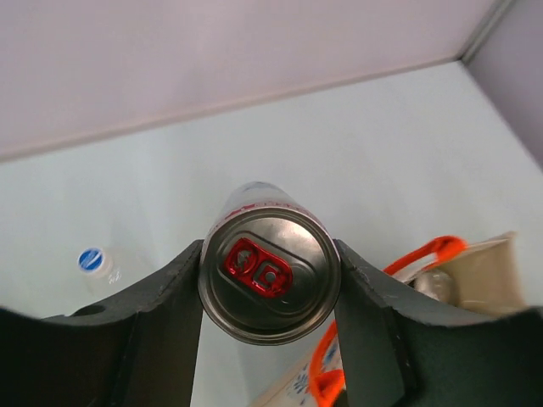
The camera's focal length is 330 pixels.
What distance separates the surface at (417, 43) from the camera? approx. 753 mm
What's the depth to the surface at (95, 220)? approx. 582 mm
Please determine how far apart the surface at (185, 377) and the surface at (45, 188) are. approx. 640 mm
